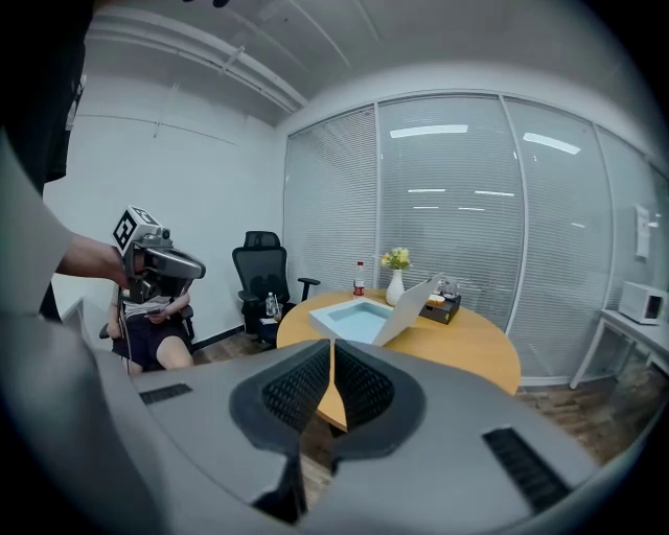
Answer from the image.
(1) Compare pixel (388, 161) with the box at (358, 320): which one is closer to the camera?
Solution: Should be the box at (358, 320).
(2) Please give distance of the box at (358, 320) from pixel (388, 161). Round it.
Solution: My estimate is 1.2 meters.
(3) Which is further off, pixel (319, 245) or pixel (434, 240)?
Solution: Pixel (319, 245) sits farther back.
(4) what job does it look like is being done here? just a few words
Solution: opening or closing a box
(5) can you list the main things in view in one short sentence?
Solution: there's a round wooden table with an open box, a vase of yellow flowers and a bottle with a red cap, plus a black office chair, a seated person, a hand-held gripper and a white microwave.
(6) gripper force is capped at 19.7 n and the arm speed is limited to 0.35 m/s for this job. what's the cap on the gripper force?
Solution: the gripper force is capped at 19.7 n.
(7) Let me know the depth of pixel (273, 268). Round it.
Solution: Around 1.4 meters.
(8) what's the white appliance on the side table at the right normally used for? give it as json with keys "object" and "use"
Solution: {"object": "microwave", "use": "heating food"}
